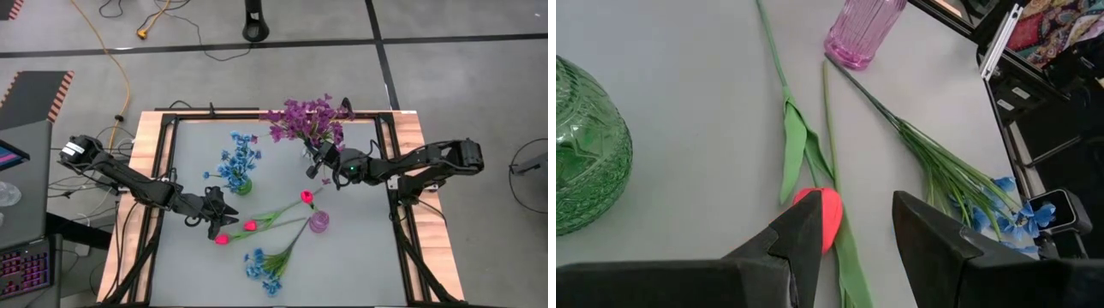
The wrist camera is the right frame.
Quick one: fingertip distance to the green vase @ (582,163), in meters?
About 0.111 meters straight-line.
